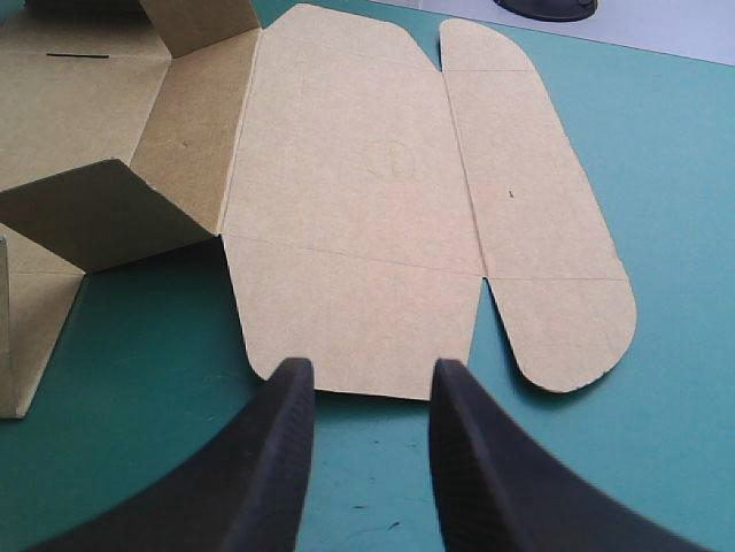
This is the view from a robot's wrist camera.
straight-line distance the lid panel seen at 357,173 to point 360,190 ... 18 mm
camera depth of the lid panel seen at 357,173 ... 447 mm
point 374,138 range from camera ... 490 mm
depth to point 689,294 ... 391 mm
